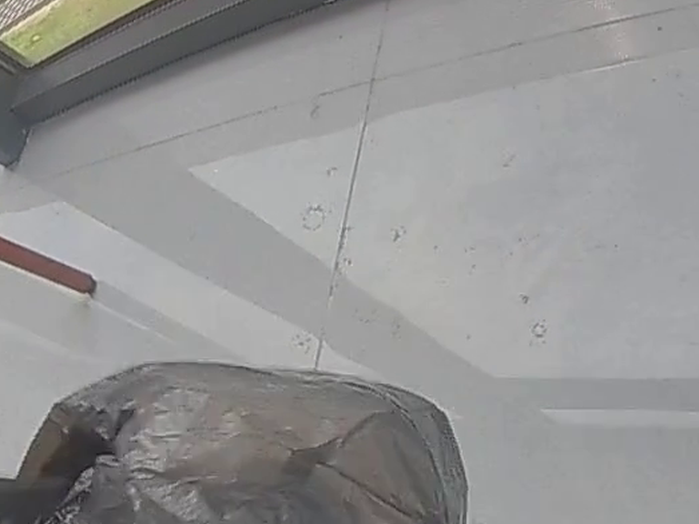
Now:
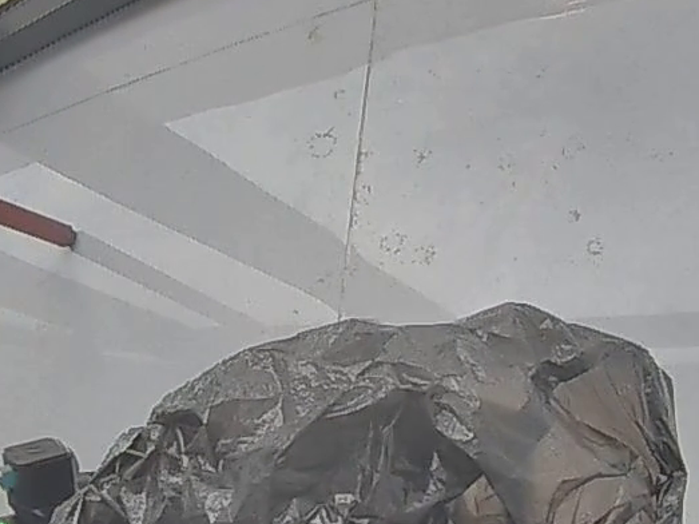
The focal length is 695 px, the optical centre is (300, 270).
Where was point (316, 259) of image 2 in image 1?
[301, 321]
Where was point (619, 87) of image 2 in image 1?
[581, 177]
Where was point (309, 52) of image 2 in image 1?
[313, 126]
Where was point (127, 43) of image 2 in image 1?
[157, 102]
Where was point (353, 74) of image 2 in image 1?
[349, 150]
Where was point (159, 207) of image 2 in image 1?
[172, 261]
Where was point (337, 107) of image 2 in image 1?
[333, 180]
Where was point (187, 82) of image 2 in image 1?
[206, 145]
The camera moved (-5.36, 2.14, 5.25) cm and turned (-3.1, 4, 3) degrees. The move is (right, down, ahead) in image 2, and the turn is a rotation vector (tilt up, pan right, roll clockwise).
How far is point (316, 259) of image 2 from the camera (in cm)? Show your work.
Same point in image 1: (301, 321)
Lens distortion: small
Without the rotation = (301, 321) rotated by (3.1, -4, -3) degrees = (254, 285)
Parallax in x = 254 - 316 = -62 px
Pixels from centre = 254 - 300 = -46 px
Depth = (focal length * move right - pixels from centre * move ahead) / parallax = (695 * (-5.36) - (-46) * 5.25) / (-62) = (-3725.2 - (-241.5)) / (-62) = -3483.7 / (-62) = 56.2 cm
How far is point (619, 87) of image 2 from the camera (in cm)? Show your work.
Same point in image 1: (581, 177)
Lens distortion: too large to triangulate
Estimated depth: about 45.3 cm
